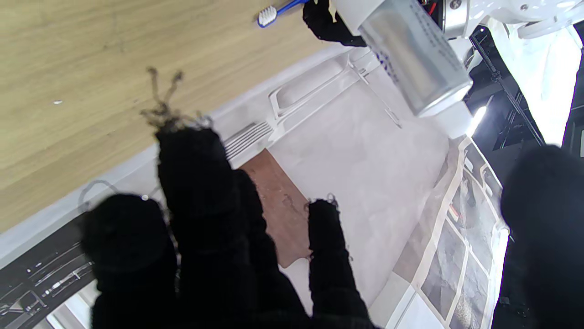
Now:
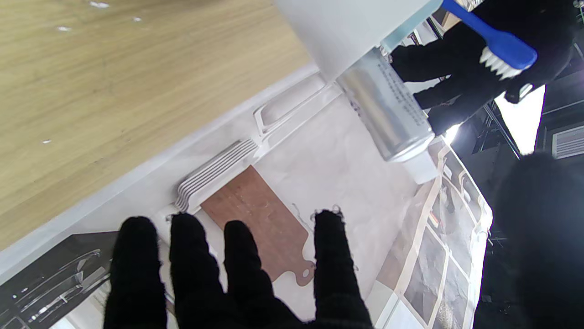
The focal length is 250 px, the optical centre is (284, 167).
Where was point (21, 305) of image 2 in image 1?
[35, 279]
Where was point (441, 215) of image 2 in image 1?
[461, 208]
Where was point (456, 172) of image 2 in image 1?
[477, 165]
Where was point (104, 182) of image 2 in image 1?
[118, 159]
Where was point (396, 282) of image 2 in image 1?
[413, 274]
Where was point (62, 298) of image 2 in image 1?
[75, 274]
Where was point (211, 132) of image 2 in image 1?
[225, 114]
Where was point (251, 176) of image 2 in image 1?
[265, 160]
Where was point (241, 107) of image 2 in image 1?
[256, 89]
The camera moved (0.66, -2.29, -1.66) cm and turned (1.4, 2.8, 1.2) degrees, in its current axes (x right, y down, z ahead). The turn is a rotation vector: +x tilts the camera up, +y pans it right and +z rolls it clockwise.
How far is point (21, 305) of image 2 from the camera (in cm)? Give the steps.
Same point in image 1: (35, 279)
Lens distortion: too large to triangulate
Estimated depth ≈ 38.3 cm
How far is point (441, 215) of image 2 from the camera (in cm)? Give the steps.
Same point in image 1: (461, 208)
Lens distortion: small
With the camera's turn undone = (461, 208) rotated by (-1.4, -2.8, -1.2) degrees = (445, 209)
Disparity in y = 209 - 215 = -6 px, too small to triangulate
Estimated depth ≈ 96.0 cm
